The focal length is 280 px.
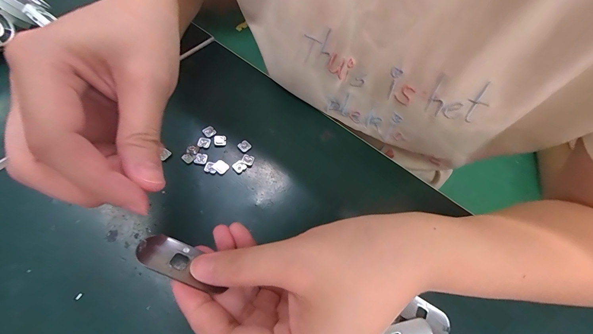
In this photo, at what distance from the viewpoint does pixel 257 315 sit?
0.469ft

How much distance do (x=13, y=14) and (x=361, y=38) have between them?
1.058ft

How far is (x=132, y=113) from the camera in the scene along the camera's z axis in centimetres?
13.2

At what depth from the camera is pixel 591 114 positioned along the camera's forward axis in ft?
0.572

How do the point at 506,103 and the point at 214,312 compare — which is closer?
the point at 214,312

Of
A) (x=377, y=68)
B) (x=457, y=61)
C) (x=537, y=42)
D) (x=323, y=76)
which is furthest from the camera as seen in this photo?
(x=323, y=76)

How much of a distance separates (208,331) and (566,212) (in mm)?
253

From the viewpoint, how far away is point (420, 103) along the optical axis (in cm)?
21.4

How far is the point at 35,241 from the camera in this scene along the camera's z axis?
244 millimetres

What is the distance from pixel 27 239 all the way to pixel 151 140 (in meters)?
0.204

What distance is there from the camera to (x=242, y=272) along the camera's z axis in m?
0.131

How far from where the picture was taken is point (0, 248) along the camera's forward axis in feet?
0.737

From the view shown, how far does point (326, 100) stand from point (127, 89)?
17.8 centimetres

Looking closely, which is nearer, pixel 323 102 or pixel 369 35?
pixel 369 35

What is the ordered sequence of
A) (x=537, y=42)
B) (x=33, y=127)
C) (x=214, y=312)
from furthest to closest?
(x=537, y=42) → (x=214, y=312) → (x=33, y=127)

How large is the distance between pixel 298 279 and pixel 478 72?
0.566ft

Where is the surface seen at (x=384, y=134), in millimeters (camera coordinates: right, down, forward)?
(83, -30, 263)

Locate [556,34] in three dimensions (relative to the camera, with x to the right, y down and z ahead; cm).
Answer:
(14.1, -7.2, 15.0)

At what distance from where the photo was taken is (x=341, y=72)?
0.237 meters

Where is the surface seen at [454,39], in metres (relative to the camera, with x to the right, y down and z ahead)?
(0.102, -0.082, 0.179)

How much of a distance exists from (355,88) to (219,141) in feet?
0.426

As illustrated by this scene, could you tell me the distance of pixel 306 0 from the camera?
20.9 centimetres

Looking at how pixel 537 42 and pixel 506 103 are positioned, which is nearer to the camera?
pixel 537 42
